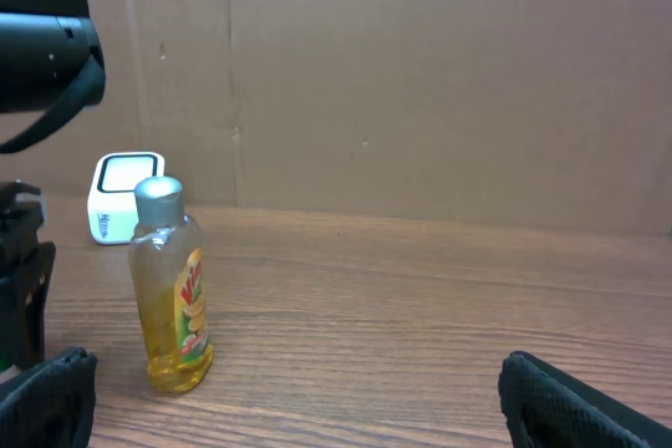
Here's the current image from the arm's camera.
Operator: Checking: how far is the yellow bottle at (166,242) from my camera right now?
Robot: 0.271 m
Operator: Is the yellow bottle at (166,242) located on the left relative to the gripper in this image? Yes or no?
Robot: yes
